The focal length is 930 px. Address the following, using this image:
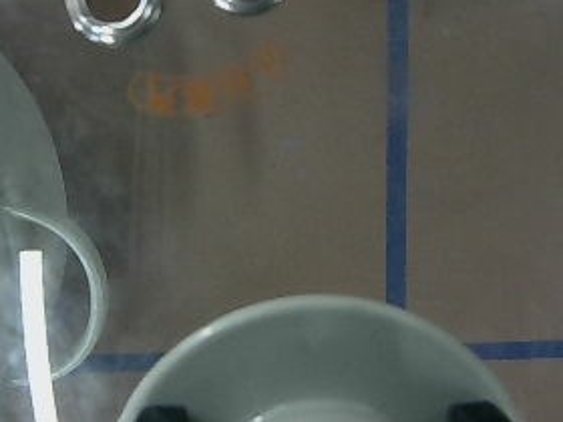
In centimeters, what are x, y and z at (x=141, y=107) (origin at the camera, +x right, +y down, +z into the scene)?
(-6.2, -4.6, 40.8)

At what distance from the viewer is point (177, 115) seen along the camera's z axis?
1.384ft

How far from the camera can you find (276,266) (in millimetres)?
465

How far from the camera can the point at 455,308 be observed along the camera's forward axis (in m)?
0.519

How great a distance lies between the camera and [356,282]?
0.501m

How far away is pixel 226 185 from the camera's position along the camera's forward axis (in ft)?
1.474

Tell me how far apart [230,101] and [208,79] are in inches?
0.73

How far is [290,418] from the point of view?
0.143 meters

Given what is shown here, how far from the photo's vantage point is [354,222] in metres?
0.484

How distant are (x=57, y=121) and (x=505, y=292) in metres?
0.265

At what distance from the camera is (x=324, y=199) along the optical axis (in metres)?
0.472

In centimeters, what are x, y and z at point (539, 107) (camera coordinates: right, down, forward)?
(12.6, -5.1, 45.4)

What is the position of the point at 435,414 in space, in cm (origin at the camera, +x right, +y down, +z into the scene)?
(2.4, 3.1, 15.0)

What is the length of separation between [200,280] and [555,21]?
0.682 ft

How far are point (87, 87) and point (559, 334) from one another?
0.295m

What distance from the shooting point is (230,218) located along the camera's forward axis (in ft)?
1.488

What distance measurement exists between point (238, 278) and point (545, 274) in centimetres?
16.8

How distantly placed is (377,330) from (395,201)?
1.051ft
